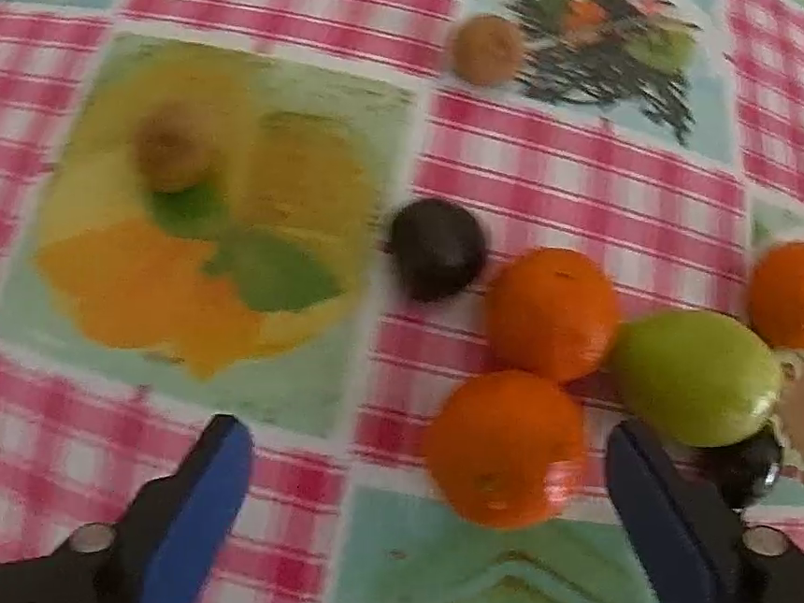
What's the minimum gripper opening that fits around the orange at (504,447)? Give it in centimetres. 3.8 centimetres.
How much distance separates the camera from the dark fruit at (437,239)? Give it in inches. 5.8 inches.
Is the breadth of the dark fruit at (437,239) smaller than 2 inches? Yes.
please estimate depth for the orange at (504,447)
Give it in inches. 4.8 inches.
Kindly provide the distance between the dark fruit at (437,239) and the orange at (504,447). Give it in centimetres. 5.6 centimetres.
